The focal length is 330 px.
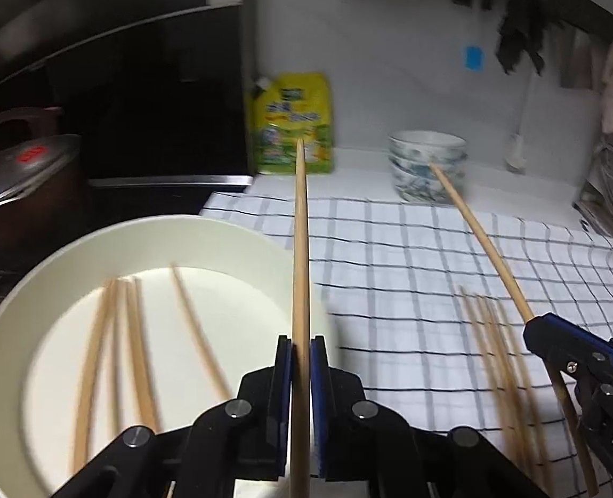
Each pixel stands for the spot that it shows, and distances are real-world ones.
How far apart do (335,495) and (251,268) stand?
203 millimetres

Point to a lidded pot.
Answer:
(18, 183)

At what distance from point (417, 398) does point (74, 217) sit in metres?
0.396

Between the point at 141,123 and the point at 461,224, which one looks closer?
the point at 461,224

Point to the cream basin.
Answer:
(2, 332)

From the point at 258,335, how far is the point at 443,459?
211 millimetres

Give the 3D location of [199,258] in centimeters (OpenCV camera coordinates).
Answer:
(-10.6, 0.9, 31.4)

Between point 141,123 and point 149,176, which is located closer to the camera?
point 141,123

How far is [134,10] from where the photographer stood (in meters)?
0.363

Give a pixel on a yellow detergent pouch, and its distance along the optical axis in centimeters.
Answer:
[296,125], 52.4 centimeters

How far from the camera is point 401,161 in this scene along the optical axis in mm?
443

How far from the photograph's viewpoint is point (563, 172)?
0.505 m

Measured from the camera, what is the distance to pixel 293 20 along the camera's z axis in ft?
1.441

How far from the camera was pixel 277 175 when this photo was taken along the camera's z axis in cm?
55.5

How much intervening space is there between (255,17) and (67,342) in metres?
0.524

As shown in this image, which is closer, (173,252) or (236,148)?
(173,252)

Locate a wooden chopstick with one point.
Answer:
(301, 247)

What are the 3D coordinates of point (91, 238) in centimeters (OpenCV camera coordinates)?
(-21.2, -1.3, 27.3)

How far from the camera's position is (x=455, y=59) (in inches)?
17.22

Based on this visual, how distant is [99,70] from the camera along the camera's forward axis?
0.425m

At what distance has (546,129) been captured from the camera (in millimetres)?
467
